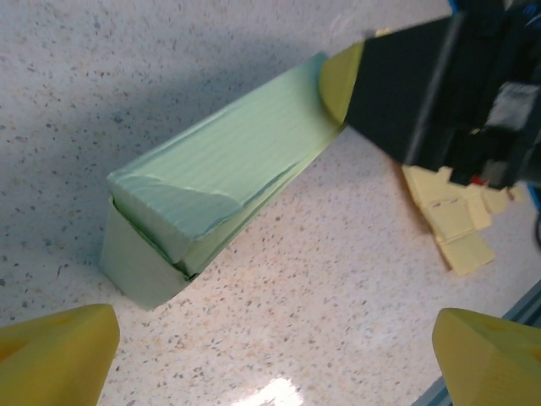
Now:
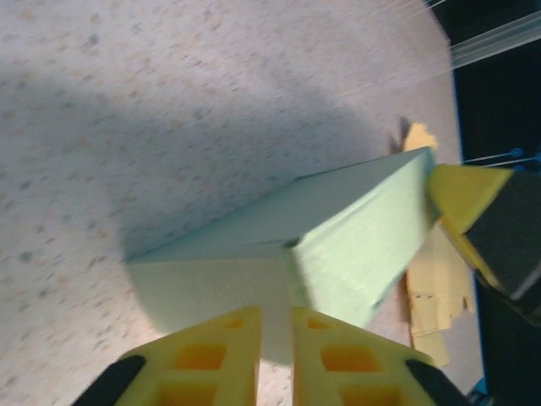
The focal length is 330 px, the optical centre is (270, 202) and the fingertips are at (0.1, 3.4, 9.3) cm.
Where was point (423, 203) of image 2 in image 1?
[316, 106]
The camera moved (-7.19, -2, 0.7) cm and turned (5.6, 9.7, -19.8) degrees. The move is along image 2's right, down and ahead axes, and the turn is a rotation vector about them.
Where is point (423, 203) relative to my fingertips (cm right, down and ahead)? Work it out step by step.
Same point in image 1: (316, 106)
Lens distortion: small
With the camera's turn undone = (316, 106) rotated by (-5.6, -9.7, 19.8) degrees = (284, 152)
Disparity in x = 284 − 423 = -139 px
Pixels from centre = 284 − 270 = 14 px
Depth = (focal length × move right − pixels from centre × move ahead) / disparity = (330 × (-7.19) − 14 × 0.7) / (-139) = (-2372.7 − 9.8) / (-139) = -2382.5 / (-139) = 17.1 cm
Right of the camera = (x − centre x) × depth / focal length = (423 − 270) × 17.1 / 330 = 7.9 cm
Down from the camera = (y − centre y) × depth / focal length = (203 − 202) × 17.1 / 330 = 0.1 cm
From the fingertips = (right, down, depth) − fingertips = (7.9, 0.1, 17.1) − (0.1, 3.4, 9.3) = (7.8, -3.3, 7.8) cm
Between the fingers? no
